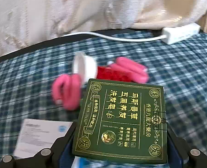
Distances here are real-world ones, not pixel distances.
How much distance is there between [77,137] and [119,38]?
31.9 cm

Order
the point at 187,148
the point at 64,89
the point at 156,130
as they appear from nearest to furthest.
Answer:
1. the point at 187,148
2. the point at 156,130
3. the point at 64,89

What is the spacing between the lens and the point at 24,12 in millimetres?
317

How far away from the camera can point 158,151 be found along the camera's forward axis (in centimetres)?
8.1

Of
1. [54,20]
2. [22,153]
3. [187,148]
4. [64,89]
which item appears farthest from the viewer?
[54,20]

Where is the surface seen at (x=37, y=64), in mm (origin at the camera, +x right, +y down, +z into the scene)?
(-166, -48, 324)

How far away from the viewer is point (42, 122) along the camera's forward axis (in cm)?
18.4

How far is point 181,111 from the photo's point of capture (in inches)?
8.33

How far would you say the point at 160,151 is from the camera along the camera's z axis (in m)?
0.081

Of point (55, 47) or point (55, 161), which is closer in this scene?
point (55, 161)

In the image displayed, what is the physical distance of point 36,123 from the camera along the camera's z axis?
0.184m

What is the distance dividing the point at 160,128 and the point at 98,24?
0.376 m

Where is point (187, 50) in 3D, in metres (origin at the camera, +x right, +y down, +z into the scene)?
(0.240, -0.101, 0.347)

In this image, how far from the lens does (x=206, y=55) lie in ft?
1.072

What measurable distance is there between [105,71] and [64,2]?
9.36 inches

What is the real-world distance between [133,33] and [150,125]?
369 millimetres

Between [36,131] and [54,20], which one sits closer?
[36,131]

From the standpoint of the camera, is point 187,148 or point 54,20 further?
point 54,20

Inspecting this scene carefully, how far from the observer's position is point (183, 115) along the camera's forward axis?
206mm

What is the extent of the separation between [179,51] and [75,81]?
0.287m

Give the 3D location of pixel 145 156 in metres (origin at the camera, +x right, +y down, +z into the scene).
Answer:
(0.026, 0.047, 0.080)

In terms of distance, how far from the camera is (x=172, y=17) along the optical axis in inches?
13.67

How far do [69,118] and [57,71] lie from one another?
12.7 cm
